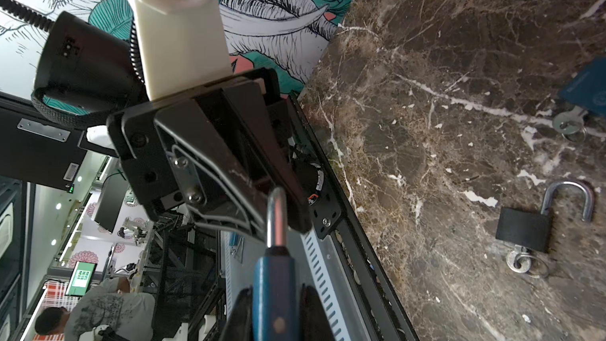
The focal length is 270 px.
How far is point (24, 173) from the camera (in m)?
0.703
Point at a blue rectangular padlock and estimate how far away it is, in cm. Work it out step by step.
Position in the image: (273, 313)
Edge pixels: (253, 285), (295, 282)
Span in the image = √((295 − 253)² + (285 − 282)²) = 42 px
True span ≈ 1.1 cm
Depth = focal length × true span ÷ span in the image = 270 × 1.1 ÷ 42 = 7.1 cm
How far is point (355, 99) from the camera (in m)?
0.486
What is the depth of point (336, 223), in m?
0.435
